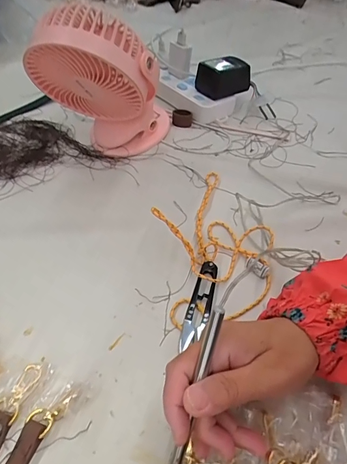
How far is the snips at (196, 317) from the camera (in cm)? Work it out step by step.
Edge pixels: (211, 261), (181, 353)
Real size ~ 9.5 cm
Size in the image = sqrt((211 - 181)**2 + (353 - 261)**2) = 97 px
Focal length ~ 370 px
Distance = focal length * real size / size in the image = 370 * 9.5 / 97 = 36.2 cm
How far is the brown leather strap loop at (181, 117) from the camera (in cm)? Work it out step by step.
Edge pixels: (171, 118), (192, 118)
Real size ~ 3.2 cm
Size in the image = 192 - 171 = 21 px
Distance = focal length * real size / size in the image = 370 * 3.2 / 21 = 56.4 cm
